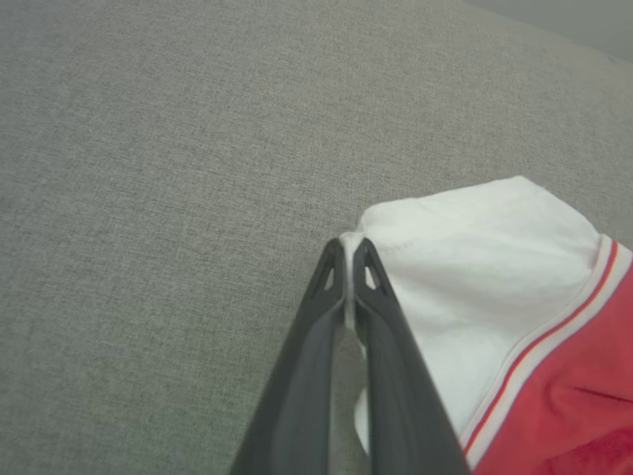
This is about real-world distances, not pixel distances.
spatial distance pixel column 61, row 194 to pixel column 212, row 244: 7.8 centimetres.
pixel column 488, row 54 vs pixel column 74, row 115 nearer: Pixel column 74, row 115.
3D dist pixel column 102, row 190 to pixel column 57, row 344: 7.3 centimetres.
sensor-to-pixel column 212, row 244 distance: 16.0 centimetres.
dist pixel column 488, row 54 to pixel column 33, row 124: 32.5 centimetres.
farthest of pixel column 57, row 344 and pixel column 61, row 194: Pixel column 61, row 194.
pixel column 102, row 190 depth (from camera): 16.4 centimetres.
